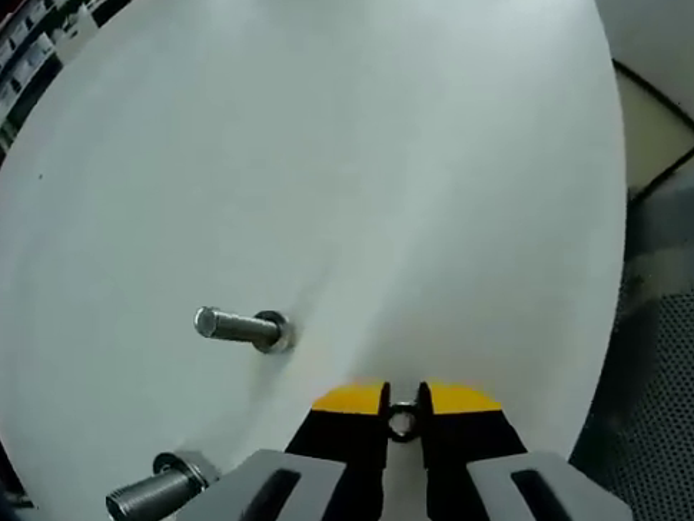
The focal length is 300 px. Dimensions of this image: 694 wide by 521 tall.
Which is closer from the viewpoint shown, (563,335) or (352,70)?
(563,335)

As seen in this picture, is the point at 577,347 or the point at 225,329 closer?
the point at 225,329

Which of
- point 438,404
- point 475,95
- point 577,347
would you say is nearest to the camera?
point 438,404

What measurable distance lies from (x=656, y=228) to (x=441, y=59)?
198mm

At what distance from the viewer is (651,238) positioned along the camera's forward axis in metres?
0.12

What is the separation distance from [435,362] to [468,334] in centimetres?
2.0

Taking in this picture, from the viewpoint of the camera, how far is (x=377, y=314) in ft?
0.45

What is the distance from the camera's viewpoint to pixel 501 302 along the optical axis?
0.430 feet

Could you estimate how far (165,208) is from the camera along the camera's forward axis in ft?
0.57

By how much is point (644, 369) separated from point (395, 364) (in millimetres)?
151

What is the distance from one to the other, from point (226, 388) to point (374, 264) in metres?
0.10

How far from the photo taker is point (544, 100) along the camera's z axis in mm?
164

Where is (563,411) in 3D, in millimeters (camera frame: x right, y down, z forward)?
(103, 78, 109)

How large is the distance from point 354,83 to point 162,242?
0.16 metres

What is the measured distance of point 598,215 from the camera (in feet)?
0.44

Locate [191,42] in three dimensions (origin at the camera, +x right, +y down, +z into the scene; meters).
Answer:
(-0.194, -0.242, 0.248)

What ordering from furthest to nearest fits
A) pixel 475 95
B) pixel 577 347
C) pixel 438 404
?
1. pixel 475 95
2. pixel 577 347
3. pixel 438 404

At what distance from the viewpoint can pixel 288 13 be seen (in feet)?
0.77

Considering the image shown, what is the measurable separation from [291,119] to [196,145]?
0.07m

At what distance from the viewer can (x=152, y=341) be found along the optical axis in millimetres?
150

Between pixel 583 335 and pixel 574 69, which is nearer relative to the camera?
pixel 583 335

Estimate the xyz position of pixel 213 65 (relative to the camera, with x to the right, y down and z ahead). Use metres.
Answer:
(-0.132, -0.175, 0.219)

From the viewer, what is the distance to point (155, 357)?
0.15 metres
